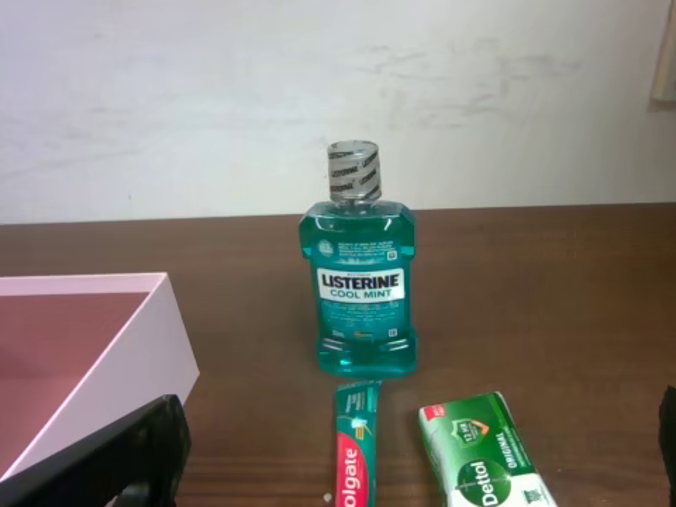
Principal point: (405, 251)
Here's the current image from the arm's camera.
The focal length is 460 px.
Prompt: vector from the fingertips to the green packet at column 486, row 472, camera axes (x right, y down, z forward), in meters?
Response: (0.045, 0.086, 0.155)

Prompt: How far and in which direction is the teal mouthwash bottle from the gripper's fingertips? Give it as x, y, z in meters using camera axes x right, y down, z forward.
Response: (-0.031, -0.051, 0.203)

